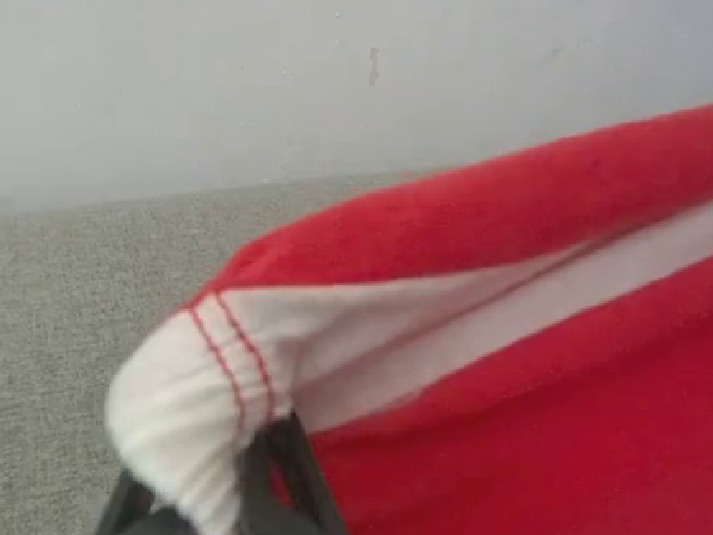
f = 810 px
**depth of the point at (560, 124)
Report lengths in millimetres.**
Roughly 523 mm from the viewpoint.

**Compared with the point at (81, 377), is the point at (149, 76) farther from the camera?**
yes

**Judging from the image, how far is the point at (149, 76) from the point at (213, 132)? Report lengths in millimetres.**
Close to 51 mm.

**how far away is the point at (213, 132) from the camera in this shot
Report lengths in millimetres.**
It's roughly 454 mm from the lens.

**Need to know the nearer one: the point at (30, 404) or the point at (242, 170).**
The point at (30, 404) is nearer.

